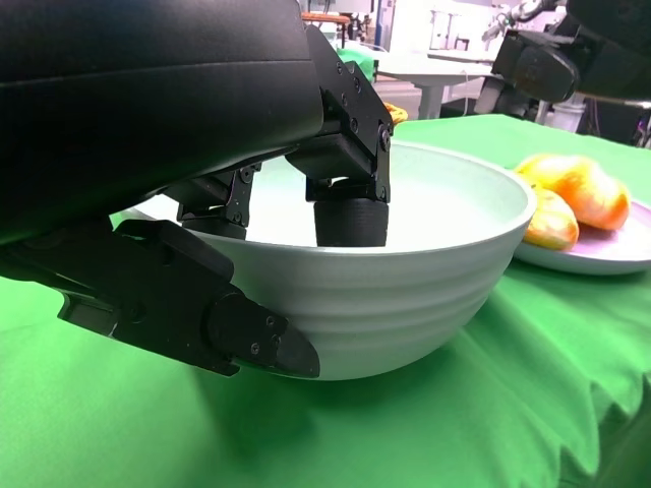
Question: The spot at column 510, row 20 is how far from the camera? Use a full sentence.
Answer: The spot at column 510, row 20 has a depth from the camera of 217.8 cm.

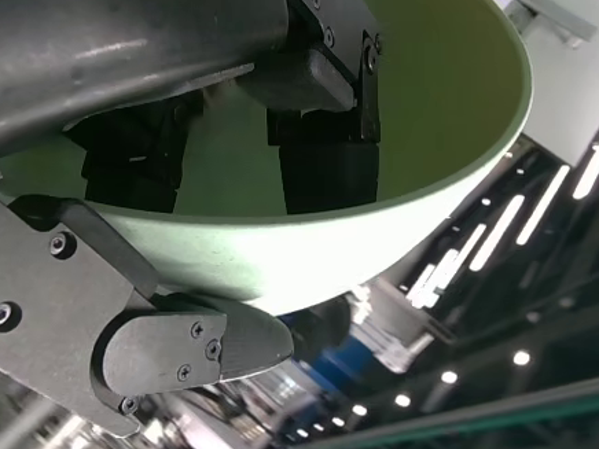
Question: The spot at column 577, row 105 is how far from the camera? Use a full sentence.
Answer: The spot at column 577, row 105 has a depth from the camera of 121.6 cm.

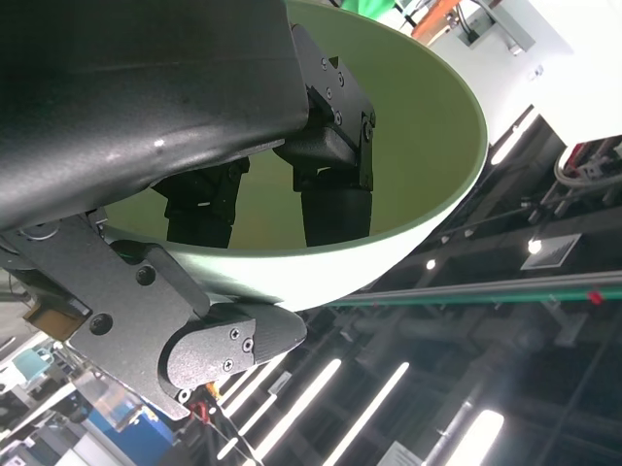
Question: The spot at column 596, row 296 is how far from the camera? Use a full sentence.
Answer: The spot at column 596, row 296 has a depth from the camera of 314.2 cm.

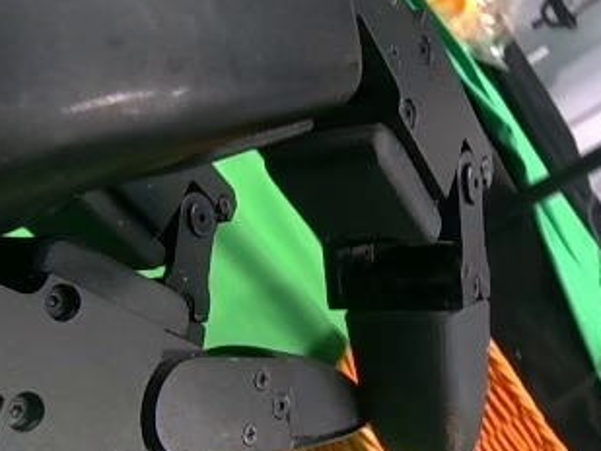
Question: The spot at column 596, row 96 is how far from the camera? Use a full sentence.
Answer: The spot at column 596, row 96 has a depth from the camera of 159.0 cm.

